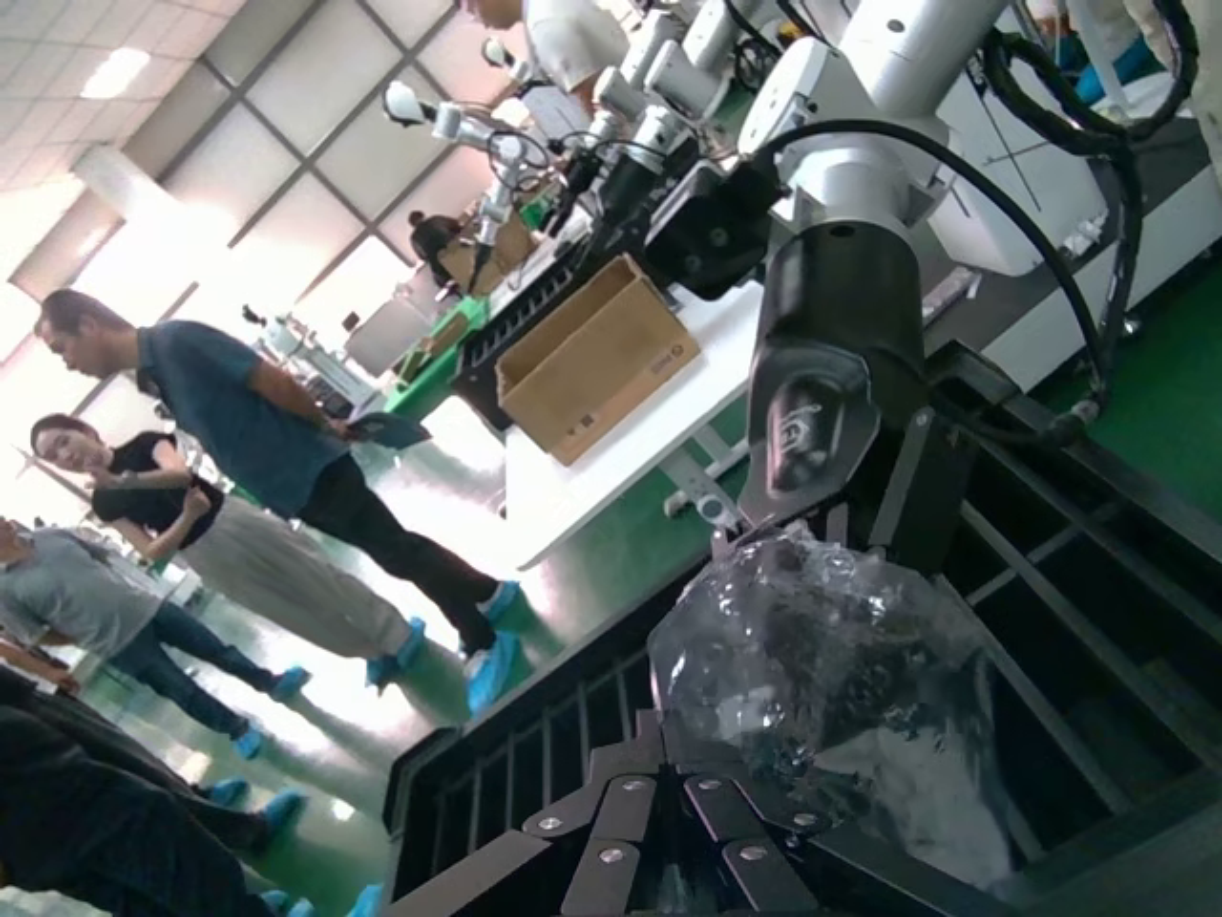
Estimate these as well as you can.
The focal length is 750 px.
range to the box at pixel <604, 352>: 1.175 meters
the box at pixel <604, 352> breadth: 0.299 meters
